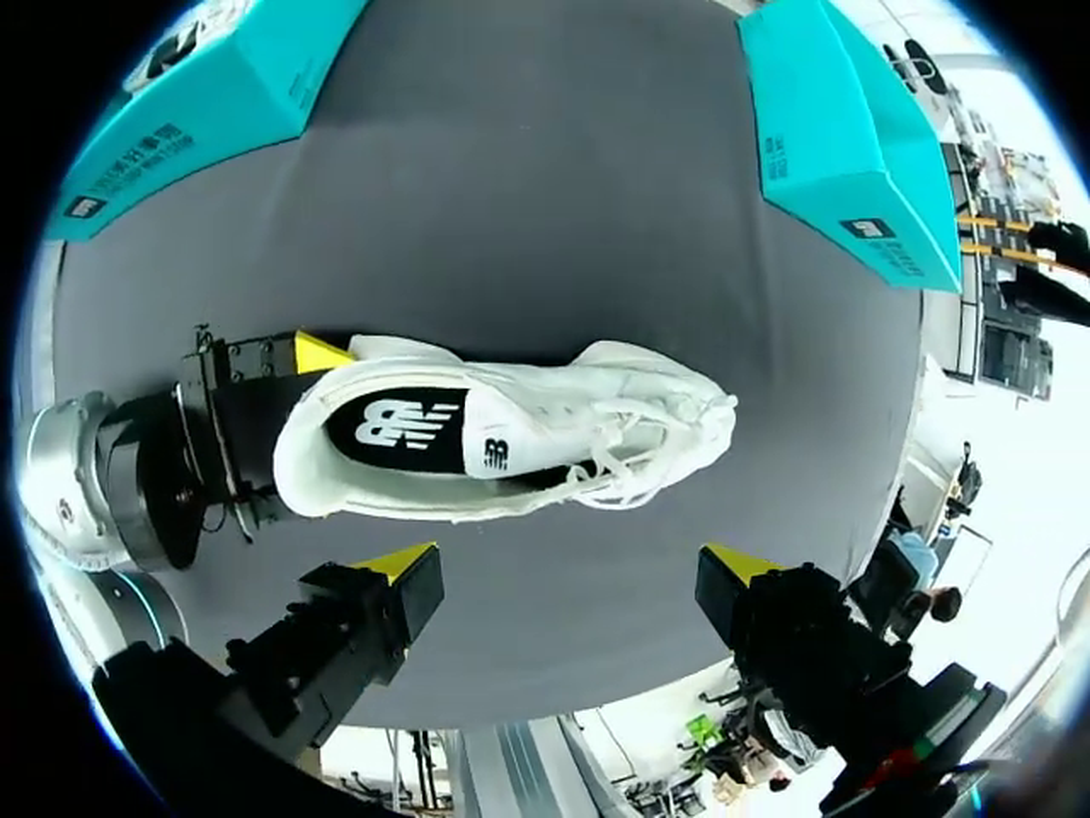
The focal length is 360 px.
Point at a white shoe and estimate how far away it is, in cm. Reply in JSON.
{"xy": [411, 433], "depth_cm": 19.3}
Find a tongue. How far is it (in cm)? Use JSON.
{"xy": [508, 442], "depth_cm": 16.8}
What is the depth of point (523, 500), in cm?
17.3
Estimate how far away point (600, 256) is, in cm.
23.7
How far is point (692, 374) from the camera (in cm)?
23.6
